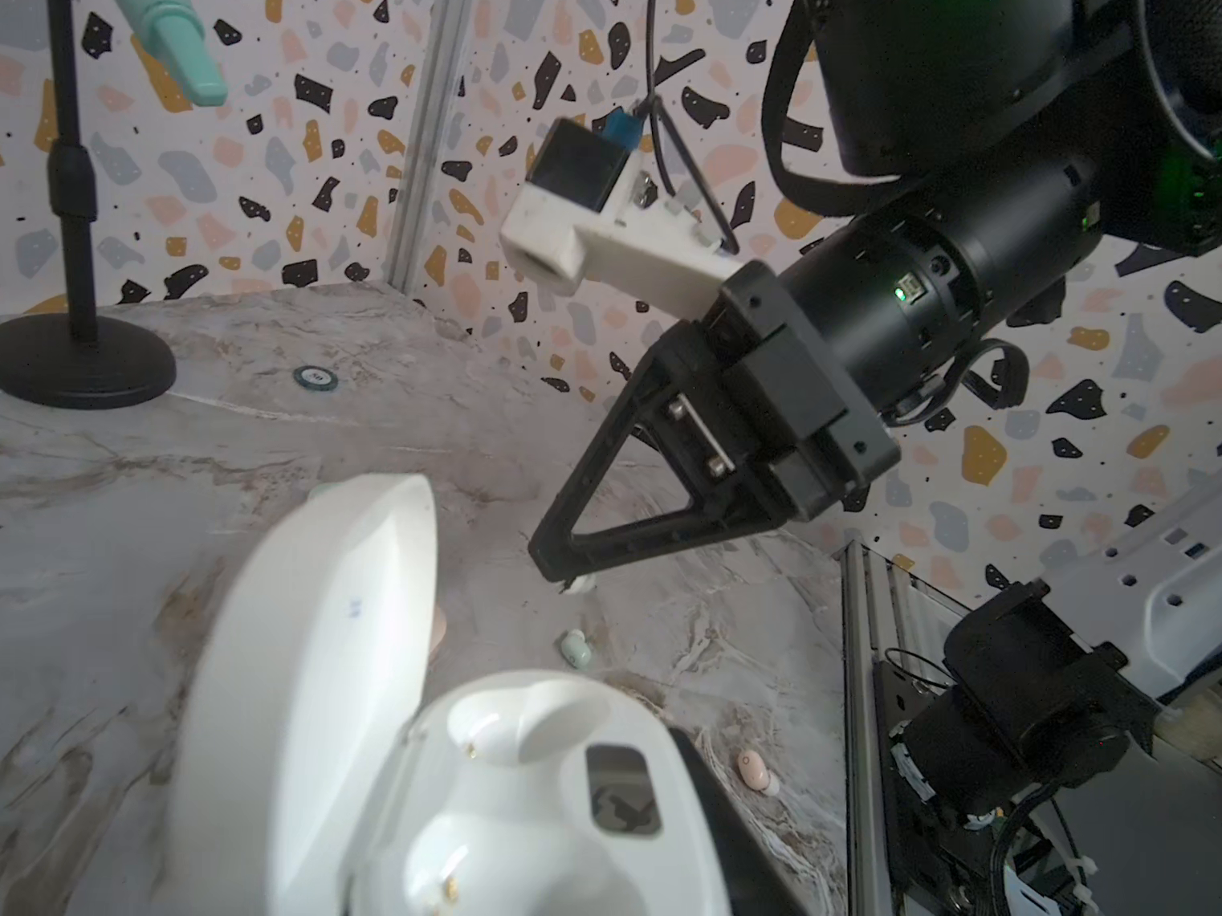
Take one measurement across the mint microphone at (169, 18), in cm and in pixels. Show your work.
Actual span: about 3.0 cm
Opposite edges: (139, 38), (191, 5)
Span in pixels = sqrt((191 - 139)^2 + (38 - 5)^2) = 62 px
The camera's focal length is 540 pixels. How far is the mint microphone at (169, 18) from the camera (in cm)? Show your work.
Depth = focal length * actual span / span in pixels = 540 * 3.0 / 62 = 26.1 cm
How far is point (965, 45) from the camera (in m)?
0.136
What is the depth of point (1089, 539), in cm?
57.1
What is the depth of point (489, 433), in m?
0.561
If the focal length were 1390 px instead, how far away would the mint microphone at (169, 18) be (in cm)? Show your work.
Depth = focal length * actual span / span in pixels = 1390 * 3.0 / 62 = 67.3 cm
